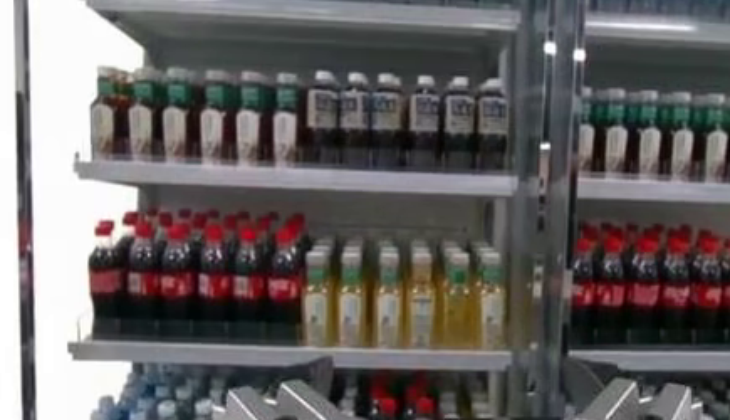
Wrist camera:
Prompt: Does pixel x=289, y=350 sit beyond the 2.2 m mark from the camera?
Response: no

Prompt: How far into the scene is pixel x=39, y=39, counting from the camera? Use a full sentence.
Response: Relative to the camera, pixel x=39, y=39 sits at a depth of 1.8 m.

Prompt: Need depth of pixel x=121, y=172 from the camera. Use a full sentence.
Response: Relative to the camera, pixel x=121, y=172 sits at a depth of 1.1 m.

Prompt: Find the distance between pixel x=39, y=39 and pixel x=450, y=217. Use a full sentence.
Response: Measured in 3D, the distance from pixel x=39, y=39 to pixel x=450, y=217 is 1.3 m.

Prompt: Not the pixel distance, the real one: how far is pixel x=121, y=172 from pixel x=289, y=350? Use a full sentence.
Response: The 3D distance between pixel x=121, y=172 and pixel x=289, y=350 comes to 0.5 m.

